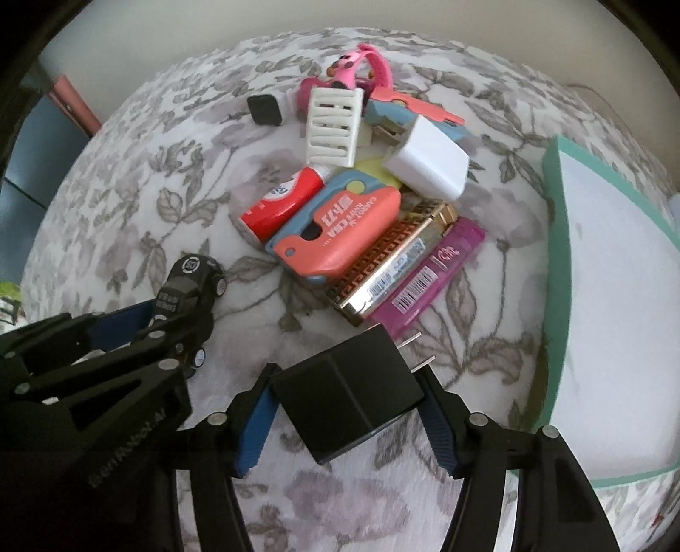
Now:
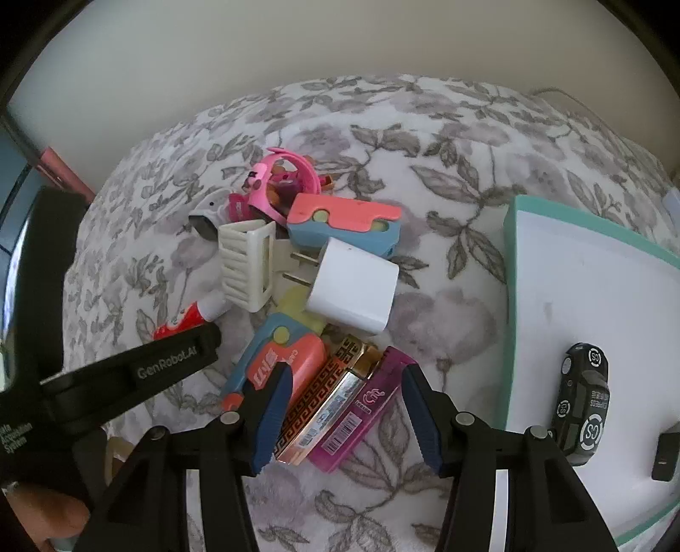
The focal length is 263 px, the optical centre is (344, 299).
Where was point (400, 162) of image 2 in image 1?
[456, 97]
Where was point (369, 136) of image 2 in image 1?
[429, 73]
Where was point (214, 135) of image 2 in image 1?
[263, 55]
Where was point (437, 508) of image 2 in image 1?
[499, 395]
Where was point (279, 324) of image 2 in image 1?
[354, 178]
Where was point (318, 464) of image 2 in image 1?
[387, 323]
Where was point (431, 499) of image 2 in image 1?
[494, 384]
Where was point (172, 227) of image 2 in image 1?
[217, 116]
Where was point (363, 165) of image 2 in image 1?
[423, 91]
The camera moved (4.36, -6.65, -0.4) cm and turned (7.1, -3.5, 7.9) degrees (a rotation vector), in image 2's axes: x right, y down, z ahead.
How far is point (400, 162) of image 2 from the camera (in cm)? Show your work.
In image 1: (456, 97)
Lens distortion: too large to triangulate
Depth ≈ 19.5 cm
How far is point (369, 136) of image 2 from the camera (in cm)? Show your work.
In image 1: (429, 73)
Lens distortion: too large to triangulate
Depth ≈ 21.4 cm
